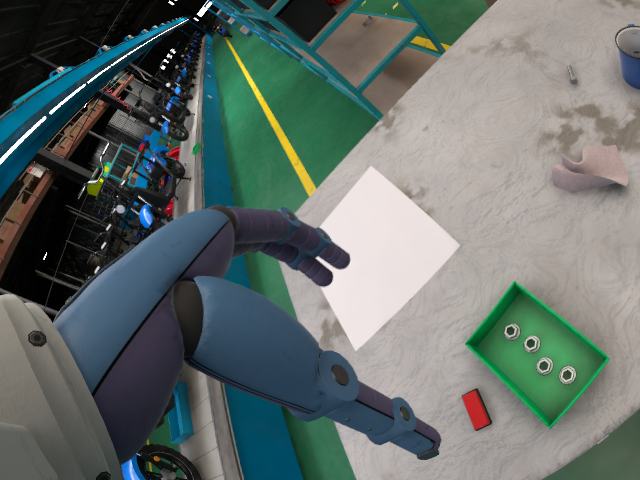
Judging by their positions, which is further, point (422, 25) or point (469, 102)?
point (422, 25)

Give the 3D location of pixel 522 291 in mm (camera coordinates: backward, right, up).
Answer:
(-383, 275, -70)

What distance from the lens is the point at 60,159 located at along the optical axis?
7014 millimetres

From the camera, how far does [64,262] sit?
1659.3 cm

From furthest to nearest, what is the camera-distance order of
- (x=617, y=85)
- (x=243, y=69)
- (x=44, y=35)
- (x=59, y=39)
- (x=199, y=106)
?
1. (x=59, y=39)
2. (x=44, y=35)
3. (x=243, y=69)
4. (x=199, y=106)
5. (x=617, y=85)

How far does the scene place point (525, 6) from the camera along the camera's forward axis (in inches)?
21.66

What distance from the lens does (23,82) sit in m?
10.741

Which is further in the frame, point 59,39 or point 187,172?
point 59,39

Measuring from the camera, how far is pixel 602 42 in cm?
38.7

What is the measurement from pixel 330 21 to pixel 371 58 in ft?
1.286

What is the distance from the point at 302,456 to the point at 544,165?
1.794 metres

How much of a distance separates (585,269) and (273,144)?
3.189m

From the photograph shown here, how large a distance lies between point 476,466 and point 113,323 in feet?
1.622

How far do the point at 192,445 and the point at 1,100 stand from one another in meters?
17.789

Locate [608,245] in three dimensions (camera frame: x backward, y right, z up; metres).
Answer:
(-0.330, 0.400, -0.008)

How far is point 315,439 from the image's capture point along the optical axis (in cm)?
154.5

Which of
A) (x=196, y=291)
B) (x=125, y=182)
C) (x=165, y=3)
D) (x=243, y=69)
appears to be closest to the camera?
(x=196, y=291)

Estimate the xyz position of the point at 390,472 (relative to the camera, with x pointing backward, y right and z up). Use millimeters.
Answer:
(-432, 115, -379)

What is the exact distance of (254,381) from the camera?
8.7 cm

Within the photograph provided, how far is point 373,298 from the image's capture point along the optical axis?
0.604 m

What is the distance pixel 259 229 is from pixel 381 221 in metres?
0.532

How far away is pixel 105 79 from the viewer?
445.3cm

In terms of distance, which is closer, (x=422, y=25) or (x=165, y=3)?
(x=422, y=25)
